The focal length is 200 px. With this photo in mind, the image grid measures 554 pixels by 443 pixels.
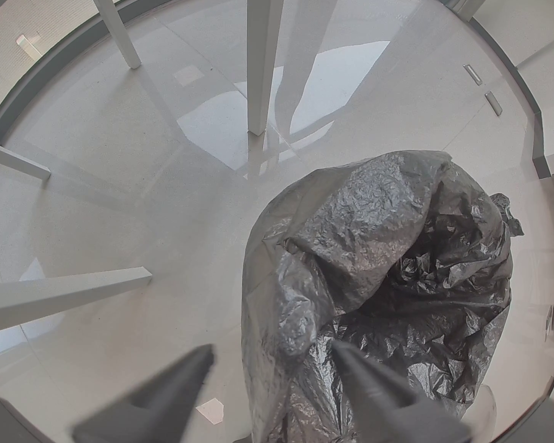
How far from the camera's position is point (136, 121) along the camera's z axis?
13.10 inches

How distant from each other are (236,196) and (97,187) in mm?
286

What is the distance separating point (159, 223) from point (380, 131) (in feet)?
1.604

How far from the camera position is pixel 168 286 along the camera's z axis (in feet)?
0.973

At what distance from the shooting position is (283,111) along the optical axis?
37.5cm

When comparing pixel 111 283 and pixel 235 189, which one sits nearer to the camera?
pixel 111 283

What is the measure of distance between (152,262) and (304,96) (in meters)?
0.444

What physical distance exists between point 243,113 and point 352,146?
22.7cm

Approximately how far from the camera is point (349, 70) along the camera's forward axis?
422 mm

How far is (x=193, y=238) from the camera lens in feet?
1.036

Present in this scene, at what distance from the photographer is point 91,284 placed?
144 millimetres

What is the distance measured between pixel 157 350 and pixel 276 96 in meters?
0.545

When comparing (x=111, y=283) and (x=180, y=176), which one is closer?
(x=111, y=283)

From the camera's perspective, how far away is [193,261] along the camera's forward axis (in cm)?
31.0

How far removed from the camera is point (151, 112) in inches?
13.37

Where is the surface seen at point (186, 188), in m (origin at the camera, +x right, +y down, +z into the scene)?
(-0.158, -0.060, 0.327)

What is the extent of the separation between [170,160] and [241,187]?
0.475 feet

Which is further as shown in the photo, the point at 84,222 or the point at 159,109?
the point at 159,109

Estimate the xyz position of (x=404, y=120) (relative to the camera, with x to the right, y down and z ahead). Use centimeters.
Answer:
(31.6, -25.6, 42.1)

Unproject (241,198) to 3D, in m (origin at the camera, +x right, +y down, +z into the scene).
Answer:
(-0.061, -0.039, 0.337)

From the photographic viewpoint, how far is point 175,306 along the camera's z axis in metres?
0.292
